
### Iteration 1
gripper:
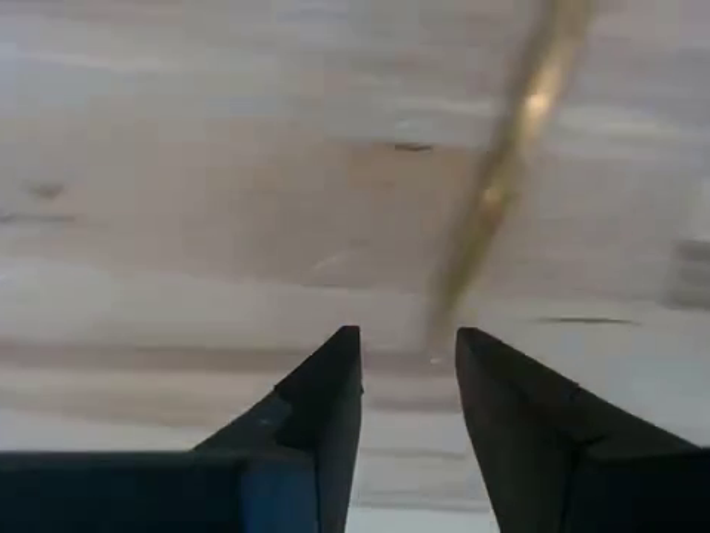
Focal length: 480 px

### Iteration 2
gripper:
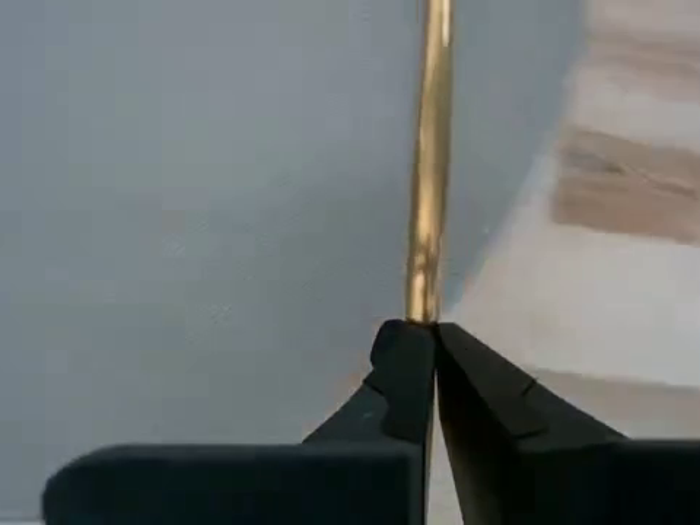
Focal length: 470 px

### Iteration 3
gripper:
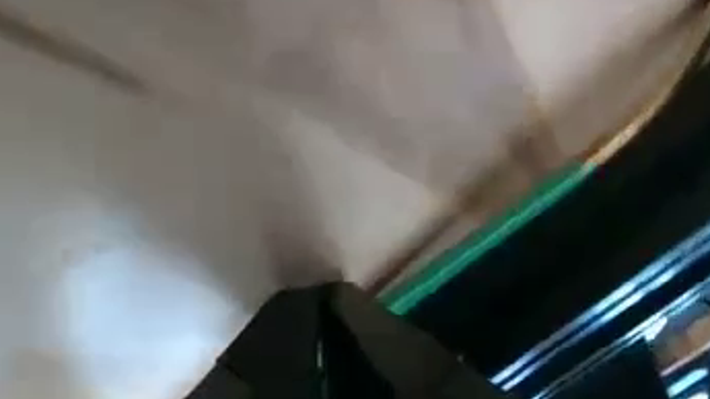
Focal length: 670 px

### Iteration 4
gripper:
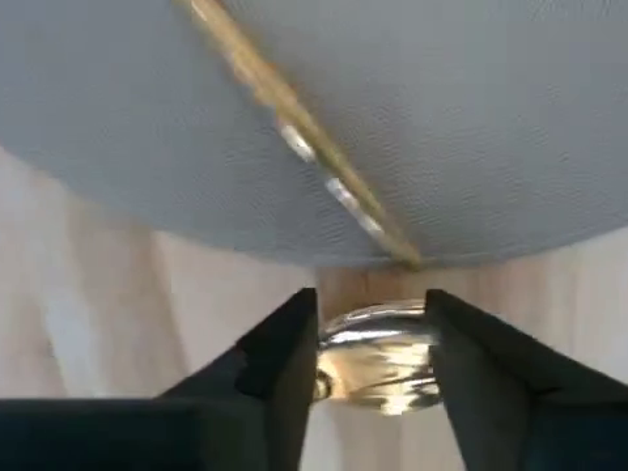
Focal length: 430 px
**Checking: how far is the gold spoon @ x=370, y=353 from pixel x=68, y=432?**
Around 0.084 metres.

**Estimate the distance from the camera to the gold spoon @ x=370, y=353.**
Around 0.110 metres.

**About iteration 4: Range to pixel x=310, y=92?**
Around 0.113 metres.

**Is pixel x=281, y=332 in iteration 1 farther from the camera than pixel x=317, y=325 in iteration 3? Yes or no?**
Yes.

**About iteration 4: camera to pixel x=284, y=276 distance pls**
Around 0.133 metres.

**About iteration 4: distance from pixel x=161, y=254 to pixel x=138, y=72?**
Around 0.052 metres.

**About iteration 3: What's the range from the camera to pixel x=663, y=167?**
Around 0.121 metres.

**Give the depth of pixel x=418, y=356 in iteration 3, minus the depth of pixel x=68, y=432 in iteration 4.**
0.042 metres.

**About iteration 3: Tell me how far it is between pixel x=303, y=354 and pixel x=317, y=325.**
Around 0.011 metres.

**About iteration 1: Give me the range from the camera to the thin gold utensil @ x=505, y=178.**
Around 0.132 metres.

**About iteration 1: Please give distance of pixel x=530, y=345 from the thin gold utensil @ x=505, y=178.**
Around 0.056 metres.

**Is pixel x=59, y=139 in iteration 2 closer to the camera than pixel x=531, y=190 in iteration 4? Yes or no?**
No.

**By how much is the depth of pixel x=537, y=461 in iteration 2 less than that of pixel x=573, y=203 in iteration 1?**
0.084 metres.

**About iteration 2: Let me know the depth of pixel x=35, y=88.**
Around 0.148 metres.

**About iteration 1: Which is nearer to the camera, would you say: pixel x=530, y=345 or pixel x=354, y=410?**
Pixel x=354, y=410.

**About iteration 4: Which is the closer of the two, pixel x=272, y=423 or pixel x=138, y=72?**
Pixel x=272, y=423.

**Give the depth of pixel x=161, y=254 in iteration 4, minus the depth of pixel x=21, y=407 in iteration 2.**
-0.029 metres.

